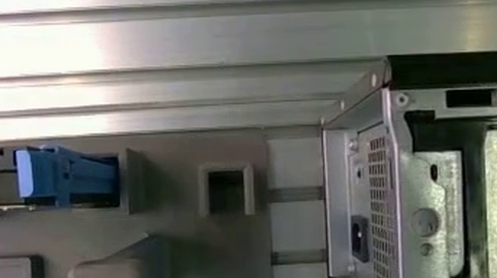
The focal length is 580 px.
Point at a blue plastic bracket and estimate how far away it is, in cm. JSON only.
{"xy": [61, 174], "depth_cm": 22.4}
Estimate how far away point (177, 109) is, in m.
0.36
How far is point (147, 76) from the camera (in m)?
0.36
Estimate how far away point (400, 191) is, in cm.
19.1
